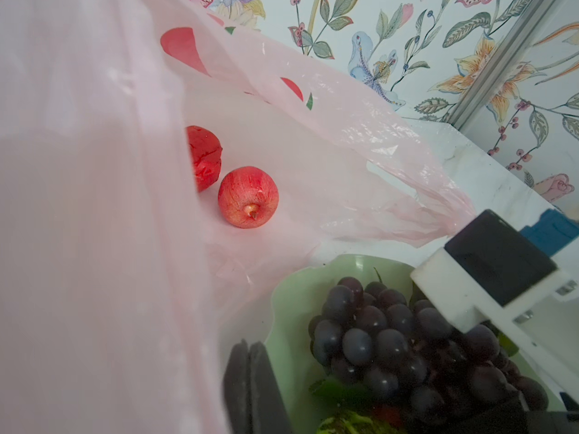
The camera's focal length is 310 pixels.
Estimate the camera's range to the red apple seen at (248, 197). Report lengths in cm.
Answer: 29.9 centimeters
For my lab report, what is the width of the red apple seen at (248, 197)? Report lengths in cm.
Answer: 6.1 centimeters
